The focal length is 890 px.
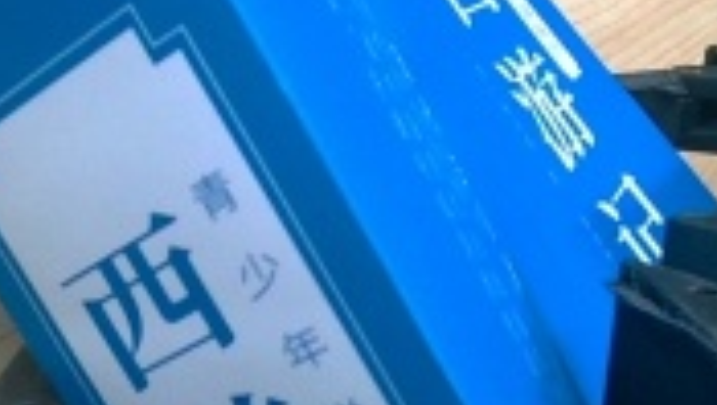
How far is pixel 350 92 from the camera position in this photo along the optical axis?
7.5 cm

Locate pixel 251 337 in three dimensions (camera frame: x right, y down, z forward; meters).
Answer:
(-0.008, 0.010, 0.067)

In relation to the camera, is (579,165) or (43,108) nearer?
(43,108)

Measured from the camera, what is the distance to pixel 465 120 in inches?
5.98

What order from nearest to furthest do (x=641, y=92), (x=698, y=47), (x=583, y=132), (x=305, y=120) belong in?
(x=305, y=120) → (x=583, y=132) → (x=641, y=92) → (x=698, y=47)

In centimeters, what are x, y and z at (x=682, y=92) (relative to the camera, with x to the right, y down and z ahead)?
(7.8, -2.6, 22.4)

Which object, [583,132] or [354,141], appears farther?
[583,132]

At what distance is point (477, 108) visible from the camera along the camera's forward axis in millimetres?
157

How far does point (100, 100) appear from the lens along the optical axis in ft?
0.21

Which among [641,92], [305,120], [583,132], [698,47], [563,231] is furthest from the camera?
[698,47]

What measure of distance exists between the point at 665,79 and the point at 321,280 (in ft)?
0.60

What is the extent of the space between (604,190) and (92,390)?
0.410 ft

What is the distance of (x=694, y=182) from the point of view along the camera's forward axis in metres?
0.21

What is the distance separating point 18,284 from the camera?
7.0cm

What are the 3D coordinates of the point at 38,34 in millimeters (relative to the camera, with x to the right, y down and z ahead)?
(-24, -12, 65)

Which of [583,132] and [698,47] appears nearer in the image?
[583,132]

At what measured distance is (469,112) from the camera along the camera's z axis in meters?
0.15

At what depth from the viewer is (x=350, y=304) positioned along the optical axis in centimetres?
6.5

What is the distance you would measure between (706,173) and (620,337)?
0.26 m

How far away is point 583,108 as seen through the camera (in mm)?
188
